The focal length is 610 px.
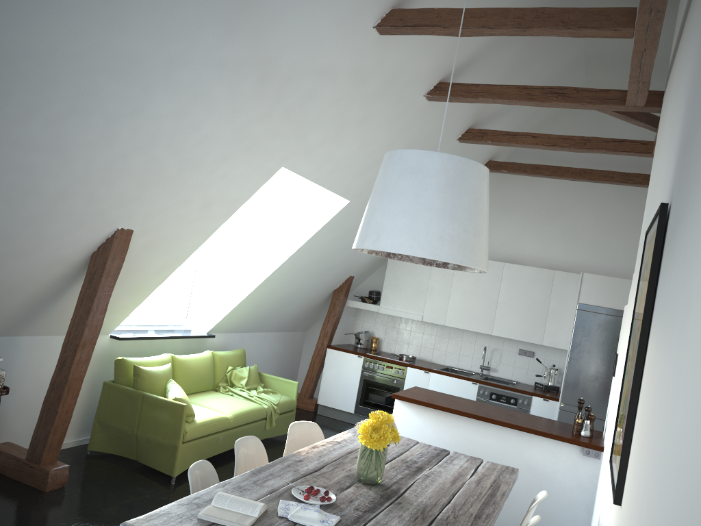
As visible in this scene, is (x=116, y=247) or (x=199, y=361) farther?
(x=199, y=361)

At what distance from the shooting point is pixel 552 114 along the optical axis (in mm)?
7790

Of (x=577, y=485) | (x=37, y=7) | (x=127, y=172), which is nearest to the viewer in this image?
(x=37, y=7)

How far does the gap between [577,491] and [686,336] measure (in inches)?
145

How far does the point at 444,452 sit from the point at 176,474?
213cm

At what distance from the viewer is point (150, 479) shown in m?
4.72

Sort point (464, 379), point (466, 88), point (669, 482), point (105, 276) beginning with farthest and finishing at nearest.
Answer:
point (464, 379) → point (466, 88) → point (105, 276) → point (669, 482)

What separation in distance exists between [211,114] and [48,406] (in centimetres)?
233

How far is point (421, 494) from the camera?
3.10 meters

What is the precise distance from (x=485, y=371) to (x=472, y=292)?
3.62 feet

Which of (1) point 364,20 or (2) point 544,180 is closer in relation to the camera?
(1) point 364,20

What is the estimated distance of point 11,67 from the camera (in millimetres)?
2729

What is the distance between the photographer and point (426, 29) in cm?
395

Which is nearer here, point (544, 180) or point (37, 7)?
point (37, 7)

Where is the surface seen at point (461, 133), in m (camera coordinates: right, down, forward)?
(1.19, -1.38, 6.49)

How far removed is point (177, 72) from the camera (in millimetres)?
3350

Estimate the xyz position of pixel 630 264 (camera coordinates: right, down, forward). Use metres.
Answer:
(3.40, 0.02, 7.37)

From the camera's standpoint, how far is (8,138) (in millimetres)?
3021

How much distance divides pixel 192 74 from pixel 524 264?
217 inches

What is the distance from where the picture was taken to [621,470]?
7.65 feet

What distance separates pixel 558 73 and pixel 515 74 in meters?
1.01

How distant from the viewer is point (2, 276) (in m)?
3.83

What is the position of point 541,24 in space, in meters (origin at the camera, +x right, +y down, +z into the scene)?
(1.15, -1.43, 3.65)
